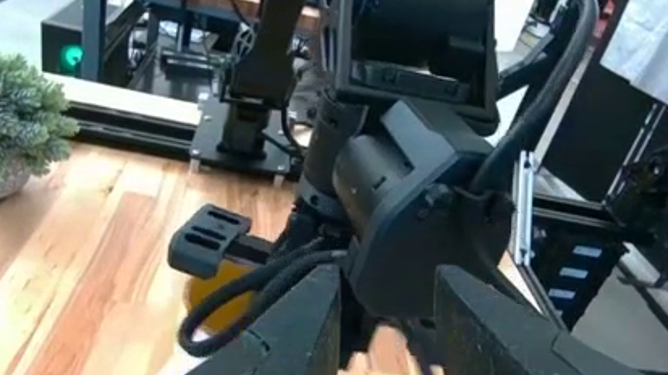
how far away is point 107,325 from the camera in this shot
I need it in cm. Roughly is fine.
43 cm.
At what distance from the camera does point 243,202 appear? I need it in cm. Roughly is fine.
63 cm.
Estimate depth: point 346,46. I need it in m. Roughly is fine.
0.22 m.
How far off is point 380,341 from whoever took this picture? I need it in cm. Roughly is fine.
49 cm.
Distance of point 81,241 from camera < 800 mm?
Yes.
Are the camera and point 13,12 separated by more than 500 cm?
No.
